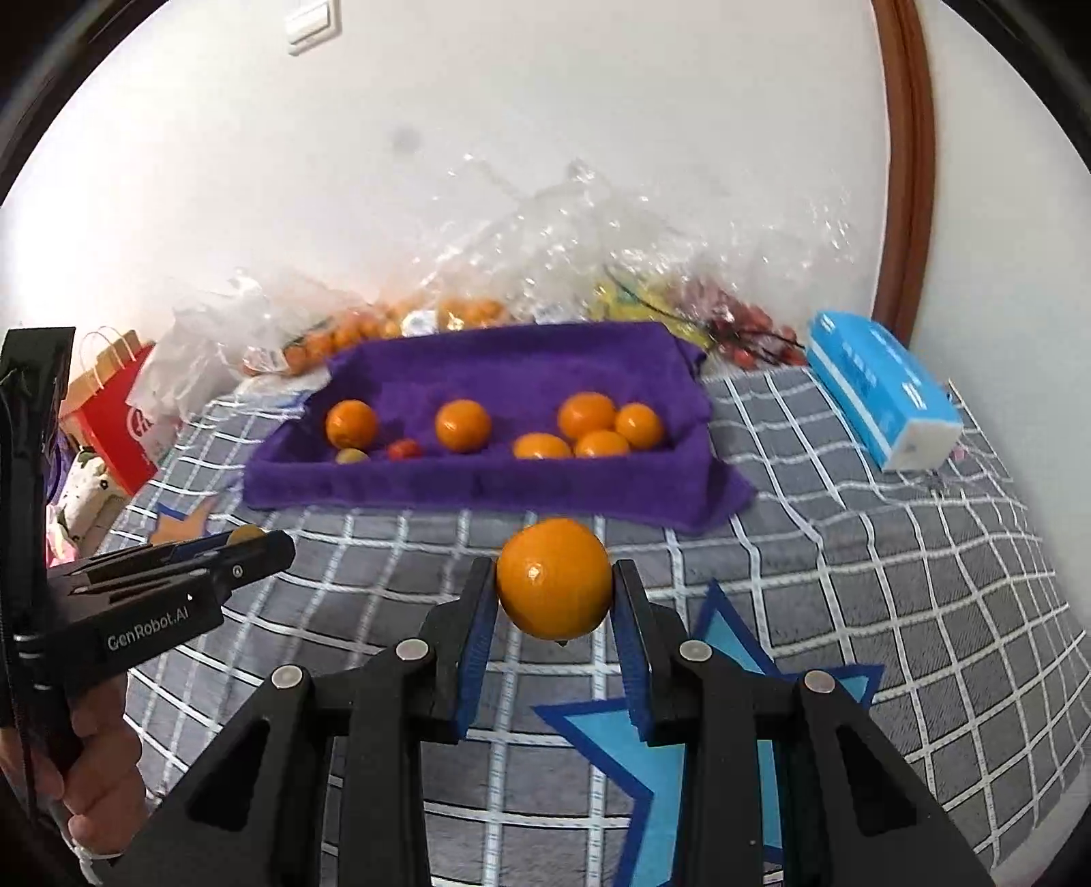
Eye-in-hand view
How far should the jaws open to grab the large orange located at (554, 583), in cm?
around 3.1 cm
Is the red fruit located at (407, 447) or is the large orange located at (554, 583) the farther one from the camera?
the red fruit
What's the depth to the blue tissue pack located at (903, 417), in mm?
around 220 mm
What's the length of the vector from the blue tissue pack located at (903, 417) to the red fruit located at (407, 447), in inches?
around 14.3 in
